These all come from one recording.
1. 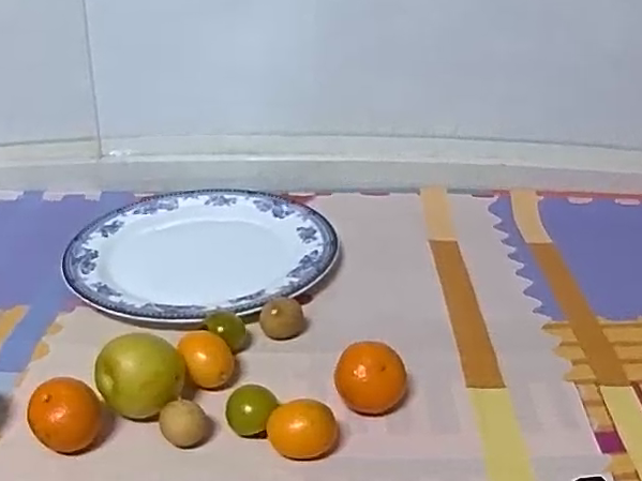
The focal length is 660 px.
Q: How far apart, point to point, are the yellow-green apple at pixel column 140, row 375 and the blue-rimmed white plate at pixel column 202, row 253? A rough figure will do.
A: ~8 inches
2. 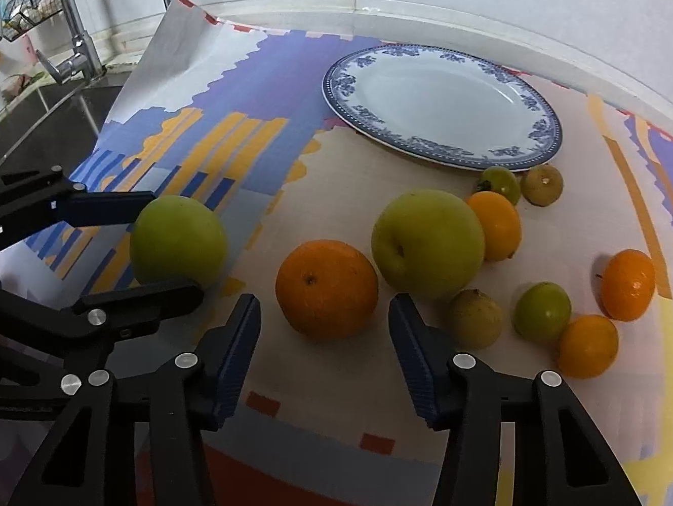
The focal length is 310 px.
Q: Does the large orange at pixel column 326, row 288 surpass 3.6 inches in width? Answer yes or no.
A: no
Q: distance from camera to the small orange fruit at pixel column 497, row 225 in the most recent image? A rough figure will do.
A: Roughly 5 inches from the viewpoint.
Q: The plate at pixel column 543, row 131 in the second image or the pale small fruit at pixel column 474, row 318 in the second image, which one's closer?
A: The pale small fruit, it seems.
